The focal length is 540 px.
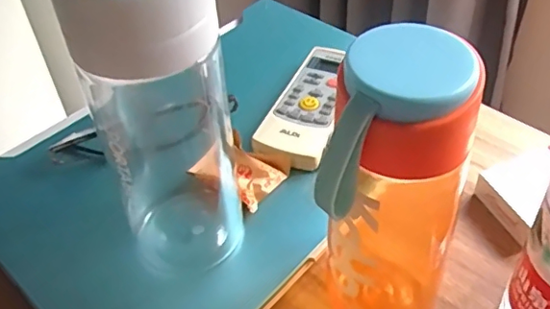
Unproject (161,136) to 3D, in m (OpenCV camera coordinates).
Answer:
(-0.090, -0.015, 0.437)

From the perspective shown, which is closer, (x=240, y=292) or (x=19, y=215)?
(x=240, y=292)

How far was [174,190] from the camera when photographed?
40.4cm

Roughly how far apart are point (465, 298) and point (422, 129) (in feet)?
0.61

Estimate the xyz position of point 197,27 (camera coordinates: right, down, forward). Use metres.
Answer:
(-0.034, -0.057, 0.239)

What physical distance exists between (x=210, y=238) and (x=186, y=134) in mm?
105

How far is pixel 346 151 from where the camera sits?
22.6 centimetres

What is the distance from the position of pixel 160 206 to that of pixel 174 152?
5.6cm

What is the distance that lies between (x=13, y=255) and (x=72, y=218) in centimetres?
4.2

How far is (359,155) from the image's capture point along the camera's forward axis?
230 millimetres

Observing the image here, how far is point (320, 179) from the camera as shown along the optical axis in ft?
0.78

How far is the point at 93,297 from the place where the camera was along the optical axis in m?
0.35

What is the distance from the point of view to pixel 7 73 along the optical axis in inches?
40.39

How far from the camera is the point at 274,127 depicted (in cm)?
42.0

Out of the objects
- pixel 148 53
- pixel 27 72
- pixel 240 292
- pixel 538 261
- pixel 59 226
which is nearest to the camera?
pixel 148 53

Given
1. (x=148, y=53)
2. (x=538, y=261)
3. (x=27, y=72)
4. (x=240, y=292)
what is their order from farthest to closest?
(x=27, y=72)
(x=240, y=292)
(x=538, y=261)
(x=148, y=53)

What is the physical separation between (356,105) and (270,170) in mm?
183

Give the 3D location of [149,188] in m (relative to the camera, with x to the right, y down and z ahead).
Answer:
(-0.090, 0.024, 0.401)

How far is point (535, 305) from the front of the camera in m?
0.28

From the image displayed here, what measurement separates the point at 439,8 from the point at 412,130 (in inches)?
37.48

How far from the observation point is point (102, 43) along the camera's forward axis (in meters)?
0.23

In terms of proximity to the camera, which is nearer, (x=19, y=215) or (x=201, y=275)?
(x=201, y=275)
